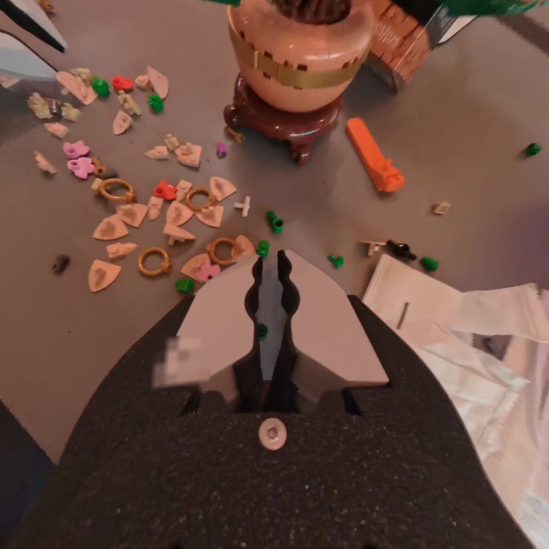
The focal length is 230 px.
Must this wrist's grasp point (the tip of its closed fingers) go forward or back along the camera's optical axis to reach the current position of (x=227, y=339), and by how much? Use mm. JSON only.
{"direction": "back", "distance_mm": 68}

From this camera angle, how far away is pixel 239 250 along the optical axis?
0.153 meters

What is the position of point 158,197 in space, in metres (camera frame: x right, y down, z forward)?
(-0.078, -0.052, 0.155)

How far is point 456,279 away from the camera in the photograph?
0.171 meters

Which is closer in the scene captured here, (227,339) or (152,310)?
(227,339)

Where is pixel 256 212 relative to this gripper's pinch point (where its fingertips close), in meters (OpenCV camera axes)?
(-0.011, -0.034, 0.021)

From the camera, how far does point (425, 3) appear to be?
0.149 m

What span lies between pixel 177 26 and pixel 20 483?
334 millimetres

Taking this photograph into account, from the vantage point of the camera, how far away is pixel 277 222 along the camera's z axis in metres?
0.158

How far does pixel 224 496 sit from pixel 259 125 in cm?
18.5

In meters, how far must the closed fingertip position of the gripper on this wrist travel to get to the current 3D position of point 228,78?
0.168

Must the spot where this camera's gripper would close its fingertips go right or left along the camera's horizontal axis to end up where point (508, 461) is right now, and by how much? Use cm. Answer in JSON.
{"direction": "right", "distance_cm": 13.5}

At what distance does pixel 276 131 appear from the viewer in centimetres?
15.8

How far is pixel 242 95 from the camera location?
16.0 centimetres

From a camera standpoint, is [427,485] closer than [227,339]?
Yes

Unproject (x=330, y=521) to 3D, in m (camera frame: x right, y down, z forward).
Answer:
(0.009, 0.041, 0.038)

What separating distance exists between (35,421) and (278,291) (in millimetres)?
143

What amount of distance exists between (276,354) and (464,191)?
0.675 ft

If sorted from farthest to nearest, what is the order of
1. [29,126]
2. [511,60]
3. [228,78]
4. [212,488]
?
1. [511,60]
2. [228,78]
3. [29,126]
4. [212,488]

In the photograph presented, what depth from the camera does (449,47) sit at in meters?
0.246

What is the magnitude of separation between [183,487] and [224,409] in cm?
1.6

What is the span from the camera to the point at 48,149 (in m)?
0.156

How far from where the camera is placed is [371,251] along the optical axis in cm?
16.4

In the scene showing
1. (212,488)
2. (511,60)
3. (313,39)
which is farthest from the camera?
(511,60)

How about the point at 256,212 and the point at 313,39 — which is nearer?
the point at 313,39

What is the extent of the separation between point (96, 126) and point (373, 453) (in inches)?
9.35

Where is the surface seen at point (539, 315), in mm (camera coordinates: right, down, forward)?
(136, 21, 118)
